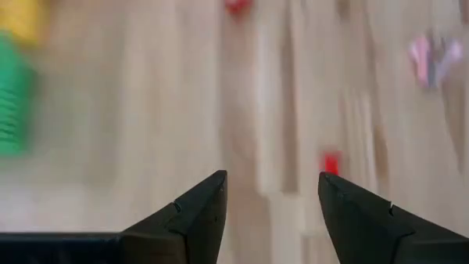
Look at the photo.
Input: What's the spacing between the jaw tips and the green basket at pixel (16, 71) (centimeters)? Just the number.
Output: 27.0
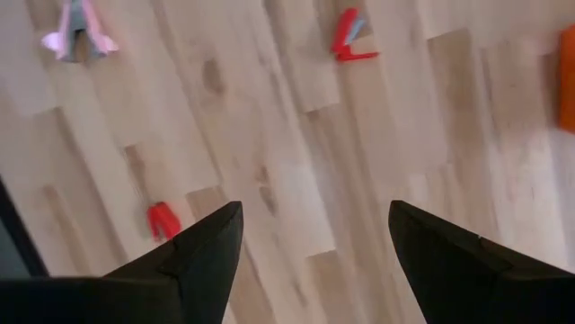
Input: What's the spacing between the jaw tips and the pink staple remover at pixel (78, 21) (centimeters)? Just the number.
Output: 29.5
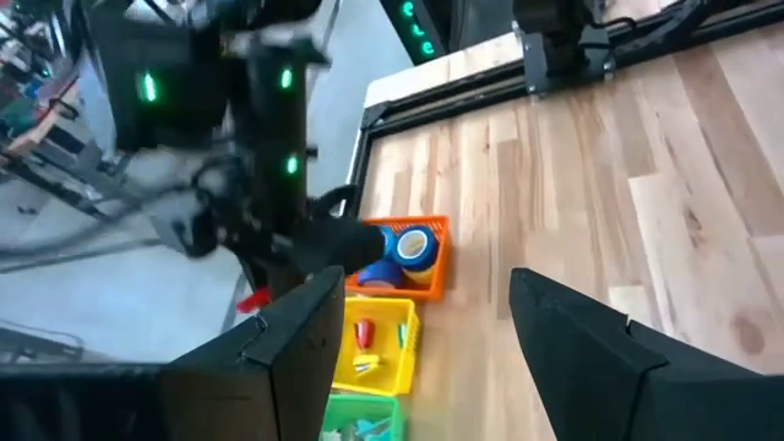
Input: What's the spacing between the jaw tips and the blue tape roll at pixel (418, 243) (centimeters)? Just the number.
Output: 43.0
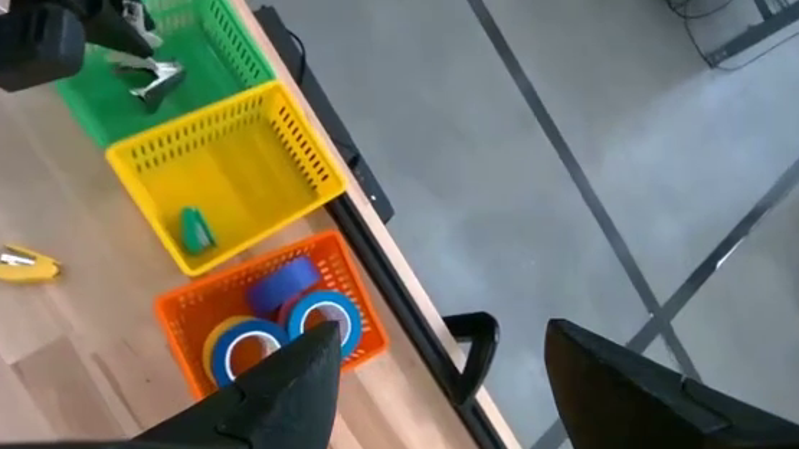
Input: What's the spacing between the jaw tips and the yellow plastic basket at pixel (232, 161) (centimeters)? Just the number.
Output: 37.8
